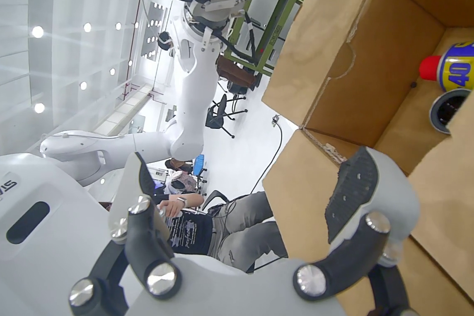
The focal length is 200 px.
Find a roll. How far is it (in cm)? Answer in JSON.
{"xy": [446, 110], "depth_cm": 20.5}
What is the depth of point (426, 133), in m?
0.28
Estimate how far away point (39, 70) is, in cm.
361.7
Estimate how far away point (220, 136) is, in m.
4.20
